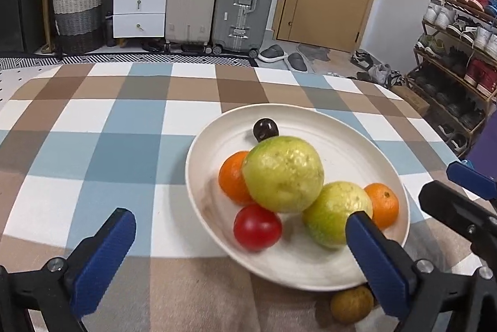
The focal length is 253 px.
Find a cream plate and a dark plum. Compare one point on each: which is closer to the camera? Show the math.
Cream plate: at (329, 135), depth ≈ 27.1 cm
Dark plum: at (265, 129), depth ≈ 24.0 cm
Depths: 24.0 < 27.1
Closer: dark plum
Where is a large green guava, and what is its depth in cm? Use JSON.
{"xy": [282, 174], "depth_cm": 14.2}
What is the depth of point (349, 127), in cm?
26.2
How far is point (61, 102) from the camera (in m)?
0.261
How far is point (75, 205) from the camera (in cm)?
16.4
